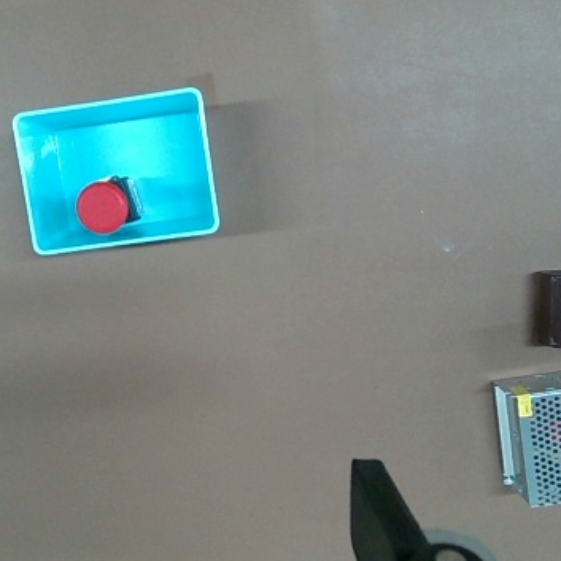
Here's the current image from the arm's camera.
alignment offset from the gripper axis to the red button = left: 70mm; up: 64mm
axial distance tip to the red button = 295mm
